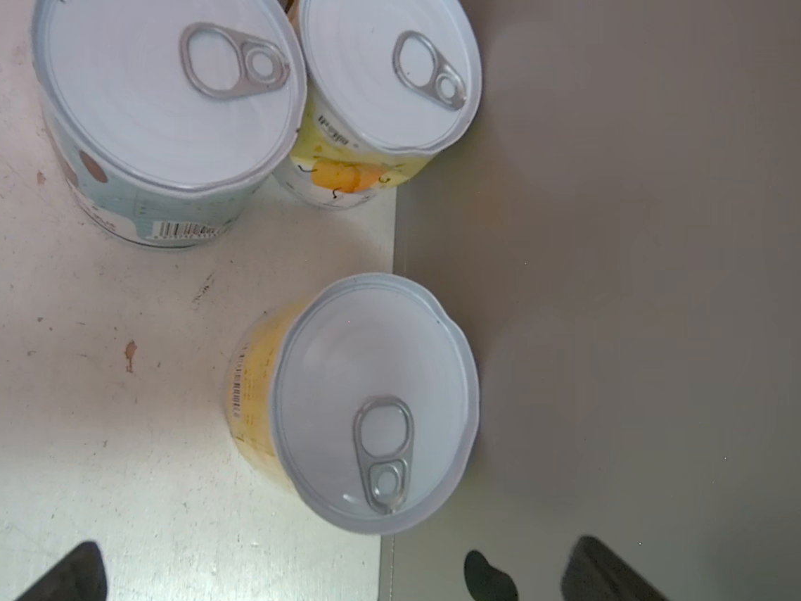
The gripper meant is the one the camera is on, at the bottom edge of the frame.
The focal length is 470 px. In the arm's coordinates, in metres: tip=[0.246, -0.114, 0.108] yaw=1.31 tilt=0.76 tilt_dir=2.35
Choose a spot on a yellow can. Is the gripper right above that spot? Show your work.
Yellow can: at (372, 400)
Going straight down, the gripper lands at: (215, 486)
Gap right in the picture: about 0.034 m
Gap up in the picture: about 0.031 m
Picture right, in the arm's axes = (cos(yaw), sin(yaw)) = (cos(1.31), sin(1.31)) = (0.258, 0.966)
Picture up, in the arm's axes = (-sin(yaw), cos(yaw)) = (-0.966, 0.258)
Move = gap right * picture right + gap up * picture up = 0.034 * (0.258, 0.966) + 0.031 * (-0.966, 0.258) = (-0.021, 0.041) m
Target = tip + move = (0.246, -0.114) + (-0.021, 0.041) = (0.225, -0.073) m
Length of the move = sqrt((-0.021)^2 + 0.041^2) = 0.046 m
Lined up (within 0.02 m)? 0.046 >= 0.02, so no
